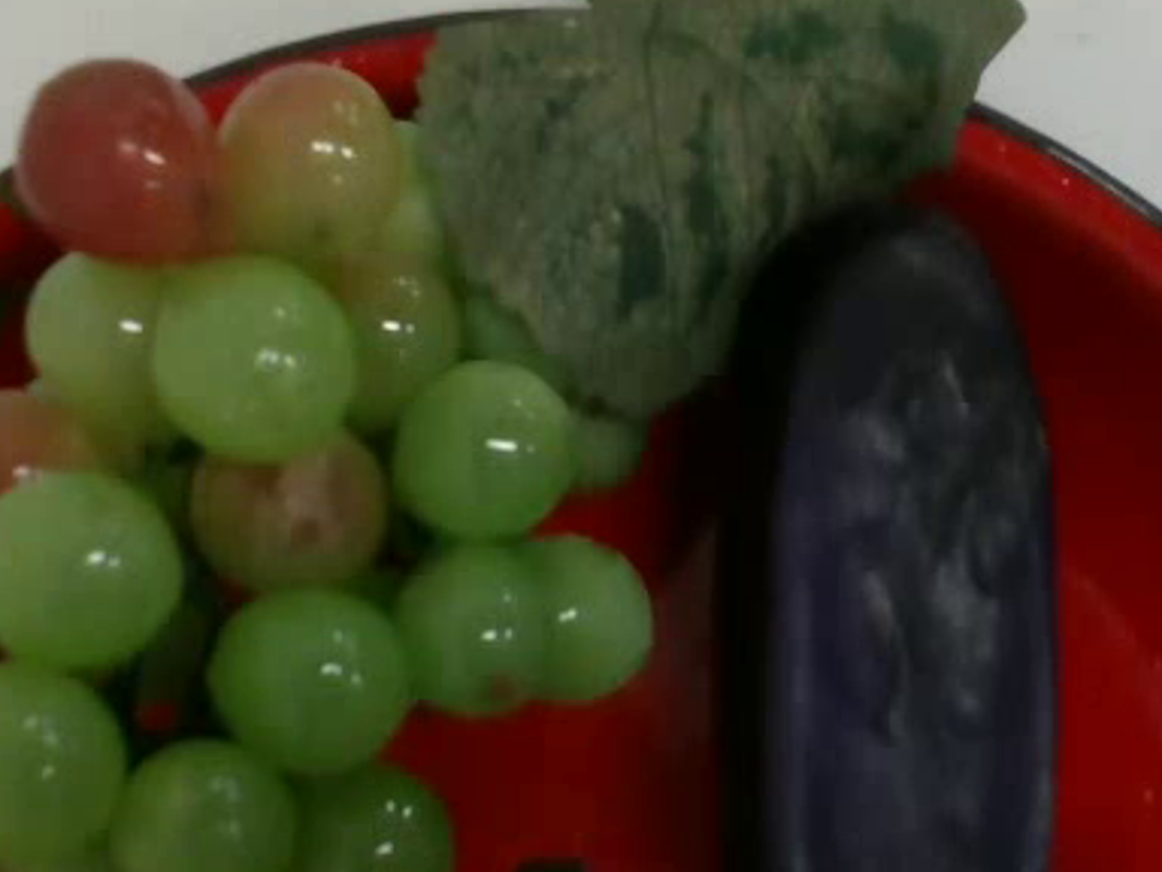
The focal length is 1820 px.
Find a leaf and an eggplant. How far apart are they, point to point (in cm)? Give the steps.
Leaf: at (624, 149), depth ~ 21.6 cm
Eggplant: at (888, 710), depth ~ 21.5 cm
Gap across the image ~ 7.3 cm
Depth gap = 21.6 - 21.5 = 0.1 cm
Total distance = sqrt(gap across the image**2 + depth gap**2) = sqrt(7.3**2 + 0.1**2) = 7.3 cm
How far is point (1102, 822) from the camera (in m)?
0.260
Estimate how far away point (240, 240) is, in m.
0.189
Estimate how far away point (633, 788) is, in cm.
26.0
